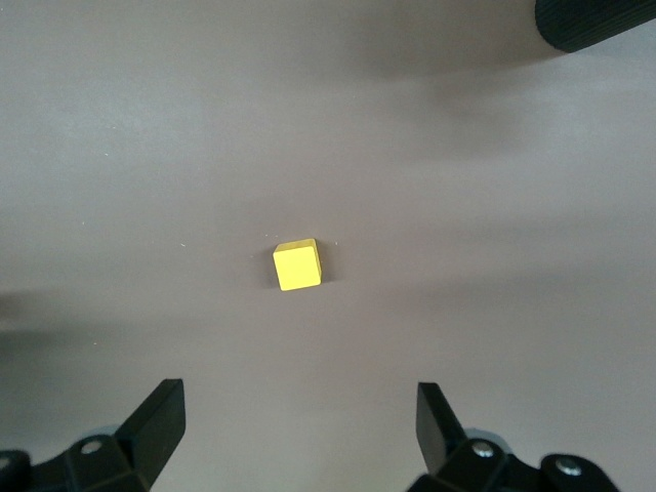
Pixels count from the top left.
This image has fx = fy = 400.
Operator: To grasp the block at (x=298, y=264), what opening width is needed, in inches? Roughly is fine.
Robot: 2 in.
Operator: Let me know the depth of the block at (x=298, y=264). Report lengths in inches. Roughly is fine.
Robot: 19 in.
